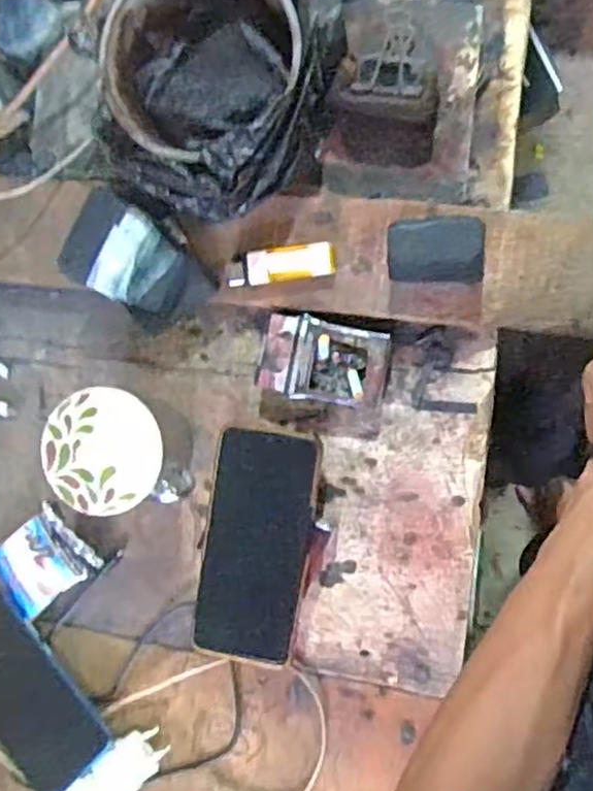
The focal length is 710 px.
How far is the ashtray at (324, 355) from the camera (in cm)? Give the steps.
Edge pixels: (261, 351), (388, 371)
Physical size ~ 9.8 cm
Size in the image = sqrt((388 - 261)**2 + (371 - 351)**2) = 129 px
Distance from the camera = focal length * physical size / size in the image = 710 * 9.8 / 129 = 53.9 cm
